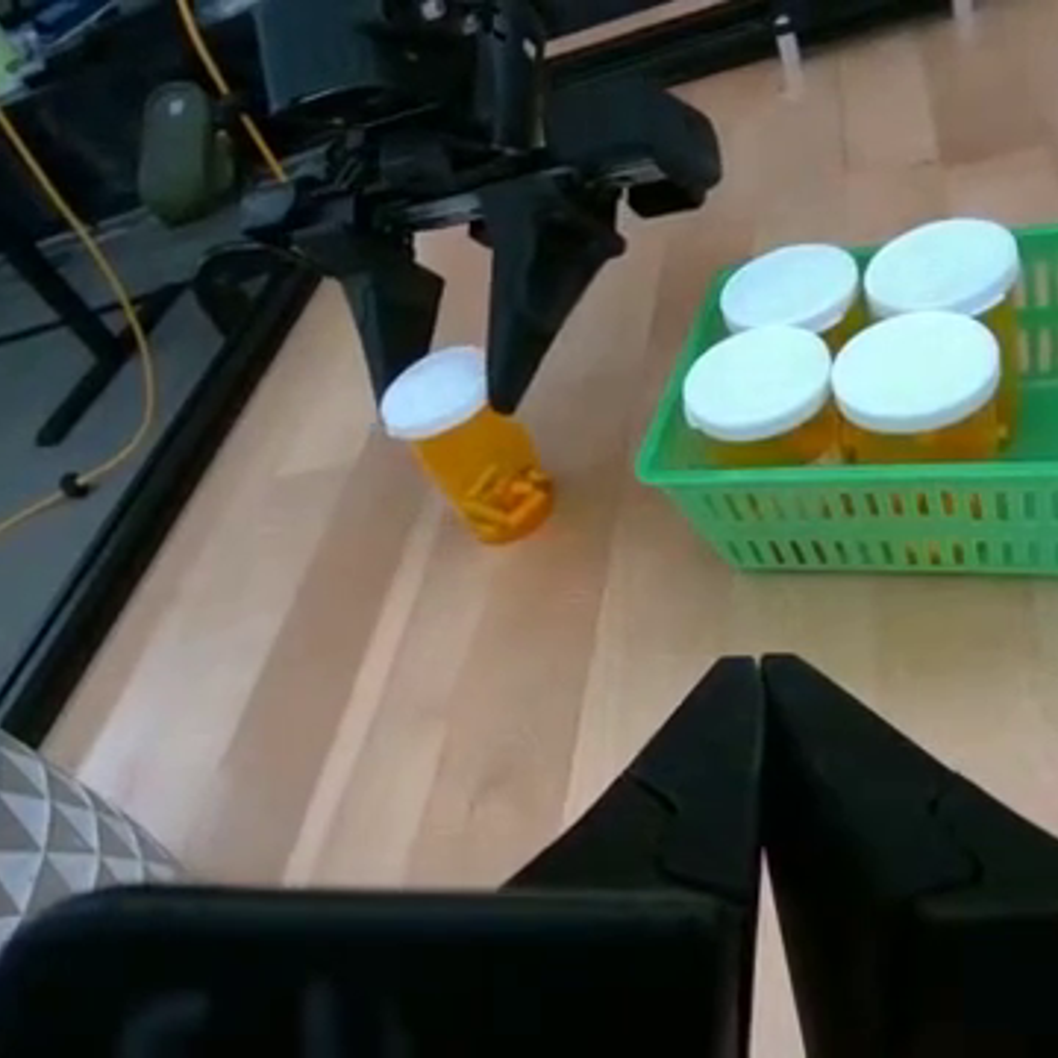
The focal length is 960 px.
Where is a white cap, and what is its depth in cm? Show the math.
Location: (918, 365)
Edge pixels: (833, 389), (997, 356)
Apparent size = sqrt((997 - 833)^2 + (389 - 356)^2) = 167 px
True size: about 4.4 cm
Depth = focal length * true size / apparent size = 960 * 4.4 / 167 = 25.3 cm
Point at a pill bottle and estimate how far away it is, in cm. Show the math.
Location: (474, 451)
Edge pixels: (416, 361), (516, 535)
Apparent size = sqrt((516 - 416)^2 + (535 - 361)^2) = 201 px
True size: about 7.4 cm
Depth = focal length * true size / apparent size = 960 * 7.4 / 201 = 35.3 cm
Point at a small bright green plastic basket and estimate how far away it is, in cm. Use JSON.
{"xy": [1050, 512], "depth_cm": 25.2}
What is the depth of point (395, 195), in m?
0.35
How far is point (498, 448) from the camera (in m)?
0.35
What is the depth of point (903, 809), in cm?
6.9
